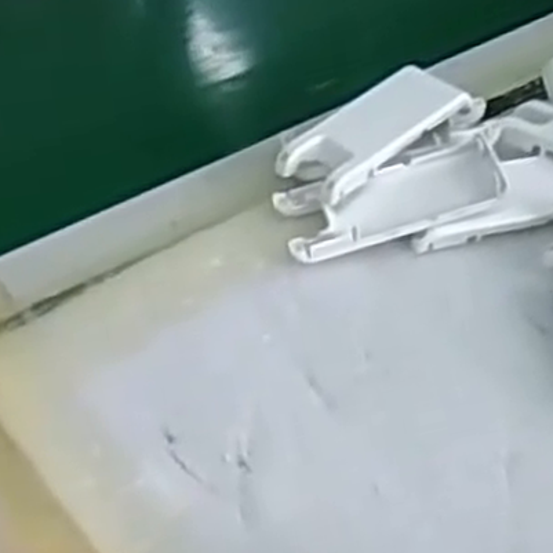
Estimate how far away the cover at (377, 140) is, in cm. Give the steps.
Opposite edges: (278, 208), (467, 92)
True size ~ 10.9 cm
Apparent size = sqrt((467 - 278)**2 + (208 - 92)**2) = 222 px
Focal length ~ 1080 px
Distance from the camera = focal length * true size / apparent size = 1080 * 10.9 / 222 = 53.0 cm
